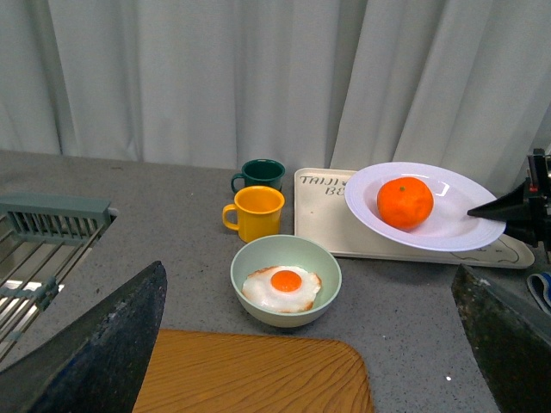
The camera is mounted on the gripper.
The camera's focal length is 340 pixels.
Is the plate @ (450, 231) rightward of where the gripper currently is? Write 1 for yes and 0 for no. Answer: 1
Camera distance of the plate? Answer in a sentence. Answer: Along the camera's viewing axis, the plate is 48.2 cm out.
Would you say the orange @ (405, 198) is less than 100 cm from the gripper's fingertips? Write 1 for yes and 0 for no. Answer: 1
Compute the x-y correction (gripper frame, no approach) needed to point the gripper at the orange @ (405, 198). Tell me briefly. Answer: Shift 17.6 cm right and 16.1 cm down.
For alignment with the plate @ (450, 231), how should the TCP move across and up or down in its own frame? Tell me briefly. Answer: Move the gripper 23.8 cm right and 19.9 cm down.
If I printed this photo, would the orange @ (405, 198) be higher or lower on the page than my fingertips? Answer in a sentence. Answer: The orange @ (405, 198) is higher in the photo.
